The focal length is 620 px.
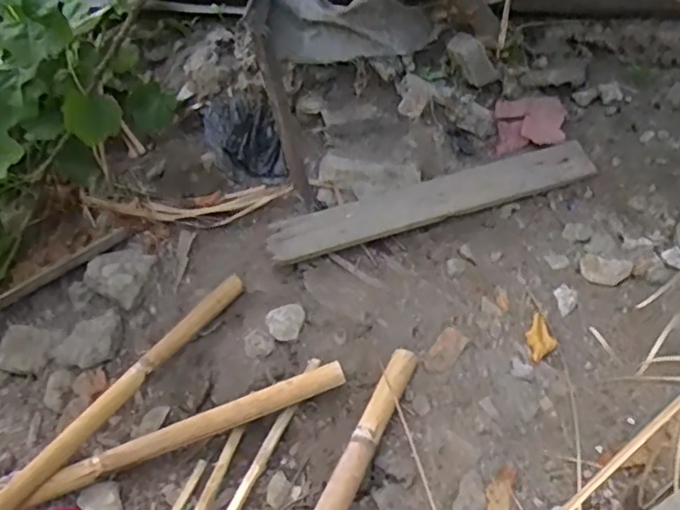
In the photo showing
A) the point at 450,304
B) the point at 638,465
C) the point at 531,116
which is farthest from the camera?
the point at 531,116

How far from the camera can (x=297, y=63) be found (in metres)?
1.28

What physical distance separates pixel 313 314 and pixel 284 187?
284 millimetres

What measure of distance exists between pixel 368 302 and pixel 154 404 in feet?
1.26

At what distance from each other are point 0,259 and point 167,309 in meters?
0.34

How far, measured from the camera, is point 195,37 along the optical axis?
144.3 centimetres

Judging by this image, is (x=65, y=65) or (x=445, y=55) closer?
(x=65, y=65)

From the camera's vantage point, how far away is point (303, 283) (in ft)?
3.52

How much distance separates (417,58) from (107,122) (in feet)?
2.02

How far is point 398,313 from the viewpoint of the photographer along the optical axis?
1.01m

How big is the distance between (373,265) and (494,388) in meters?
0.29

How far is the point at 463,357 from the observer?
0.94 metres

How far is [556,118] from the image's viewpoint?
3.815 feet

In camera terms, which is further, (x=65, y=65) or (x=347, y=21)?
(x=347, y=21)

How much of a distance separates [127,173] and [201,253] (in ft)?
0.90

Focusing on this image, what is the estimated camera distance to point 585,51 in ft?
4.06

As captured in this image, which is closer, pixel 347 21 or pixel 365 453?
pixel 365 453

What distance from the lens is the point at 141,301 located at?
3.625ft

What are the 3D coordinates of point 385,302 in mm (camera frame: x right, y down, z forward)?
(76, 78, 1020)

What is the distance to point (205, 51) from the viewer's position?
55.53 inches

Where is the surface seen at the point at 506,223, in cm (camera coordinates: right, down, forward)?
(29.1, -5.6, 107.9)

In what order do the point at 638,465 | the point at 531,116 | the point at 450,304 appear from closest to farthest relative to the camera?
the point at 638,465
the point at 450,304
the point at 531,116

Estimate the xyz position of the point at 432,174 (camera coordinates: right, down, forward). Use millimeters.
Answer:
(173, -150, 1158)
